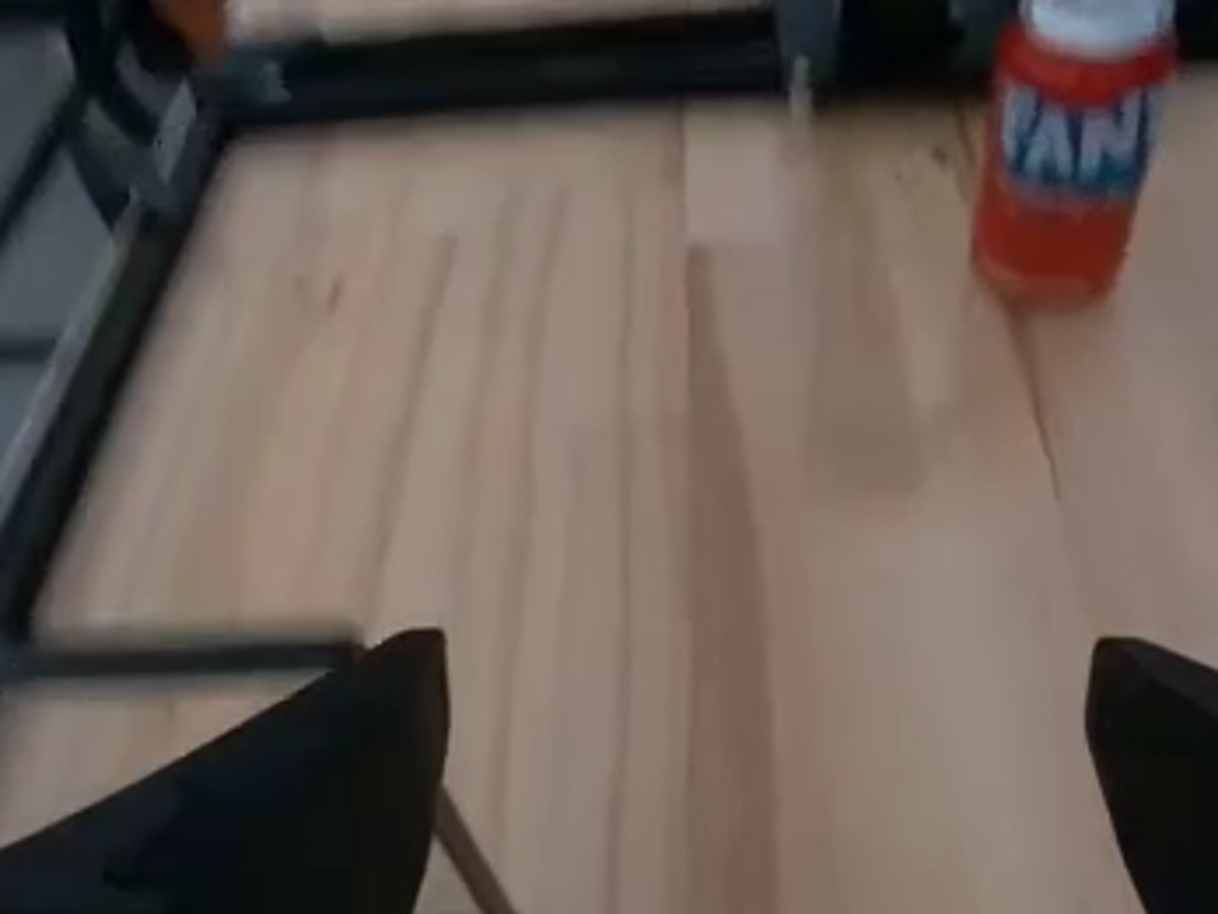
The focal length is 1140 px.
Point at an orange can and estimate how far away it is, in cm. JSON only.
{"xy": [1083, 68], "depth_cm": 40.0}
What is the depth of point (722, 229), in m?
0.538
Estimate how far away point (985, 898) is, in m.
0.337
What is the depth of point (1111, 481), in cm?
42.8
